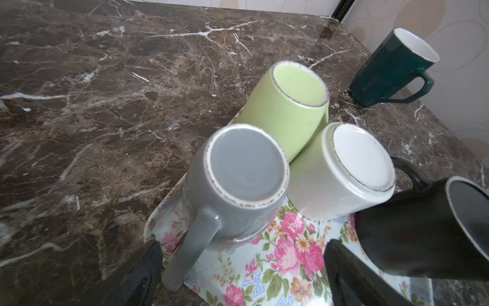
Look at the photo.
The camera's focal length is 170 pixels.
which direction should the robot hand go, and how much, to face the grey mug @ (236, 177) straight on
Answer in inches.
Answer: Left: 0.1 inches, then up: 1.3 inches.
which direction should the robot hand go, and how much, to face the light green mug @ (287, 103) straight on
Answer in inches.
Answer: Right: 1.5 inches, then up: 2.3 inches.
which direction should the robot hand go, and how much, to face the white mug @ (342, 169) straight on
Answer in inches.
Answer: Right: 3.4 inches, then up: 0.4 inches.
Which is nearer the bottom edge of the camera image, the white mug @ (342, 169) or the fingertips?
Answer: The fingertips.
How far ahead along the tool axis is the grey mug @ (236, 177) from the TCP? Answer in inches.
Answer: 0.7 inches.
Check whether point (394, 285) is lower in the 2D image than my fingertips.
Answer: Yes.
